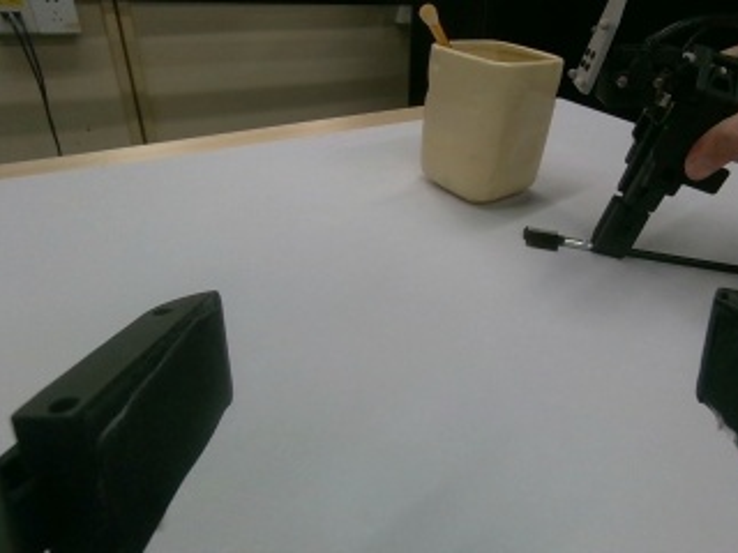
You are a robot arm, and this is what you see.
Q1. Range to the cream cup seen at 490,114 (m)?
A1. ~0.354 m

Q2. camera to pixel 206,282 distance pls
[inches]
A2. ~11.8 in

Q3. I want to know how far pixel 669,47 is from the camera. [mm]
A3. ~270 mm

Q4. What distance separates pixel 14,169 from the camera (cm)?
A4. ~46.1 cm

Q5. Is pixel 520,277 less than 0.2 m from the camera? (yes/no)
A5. no

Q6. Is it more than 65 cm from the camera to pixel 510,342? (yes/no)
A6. no

